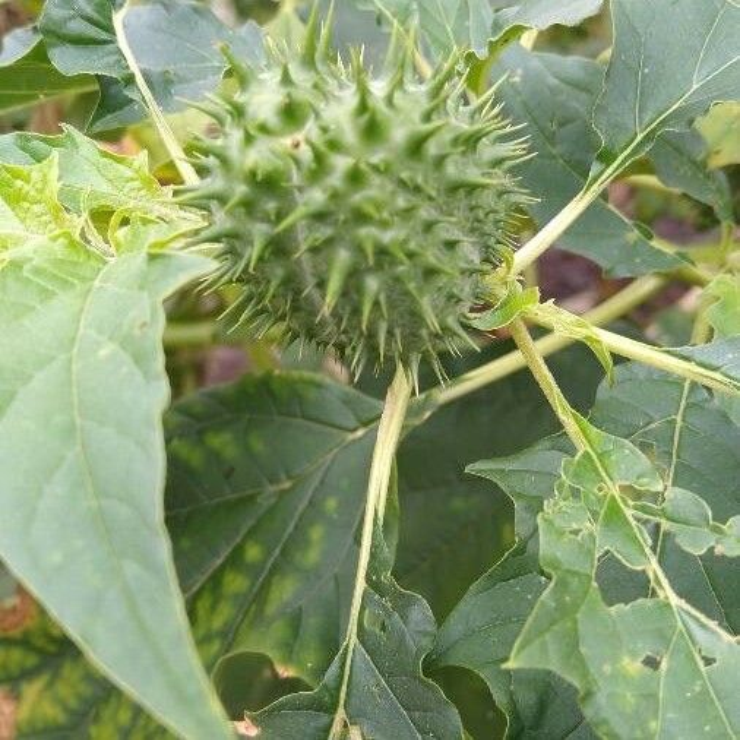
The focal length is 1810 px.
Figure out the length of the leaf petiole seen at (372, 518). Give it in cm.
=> 5.2 centimeters
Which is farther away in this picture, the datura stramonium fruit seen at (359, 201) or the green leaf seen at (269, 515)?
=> The green leaf
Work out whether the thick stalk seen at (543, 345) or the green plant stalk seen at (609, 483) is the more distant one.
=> The thick stalk
